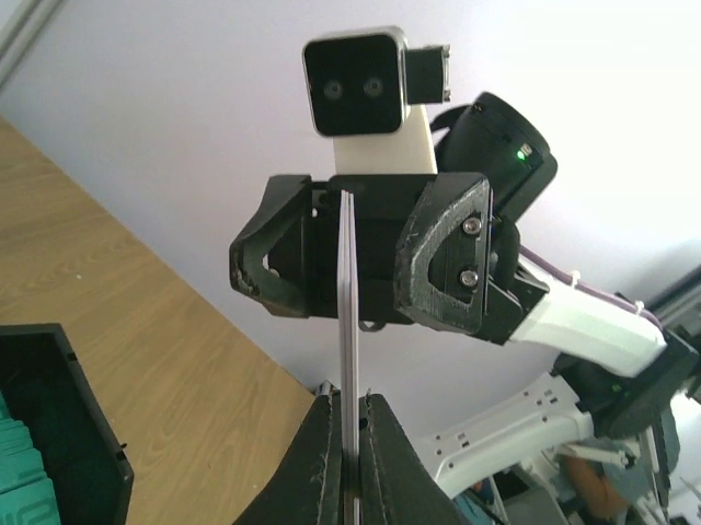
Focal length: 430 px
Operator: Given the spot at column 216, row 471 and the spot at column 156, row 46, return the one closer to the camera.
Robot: the spot at column 216, row 471
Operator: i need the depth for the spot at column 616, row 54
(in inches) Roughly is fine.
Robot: about 24 inches
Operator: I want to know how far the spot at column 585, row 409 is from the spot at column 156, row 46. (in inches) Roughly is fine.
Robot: about 29 inches
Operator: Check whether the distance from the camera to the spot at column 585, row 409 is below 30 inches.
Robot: yes
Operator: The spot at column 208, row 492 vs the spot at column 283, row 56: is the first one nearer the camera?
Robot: yes
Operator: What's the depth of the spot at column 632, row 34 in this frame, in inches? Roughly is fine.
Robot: about 23 inches
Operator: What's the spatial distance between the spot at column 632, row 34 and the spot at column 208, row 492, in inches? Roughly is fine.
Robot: about 31 inches
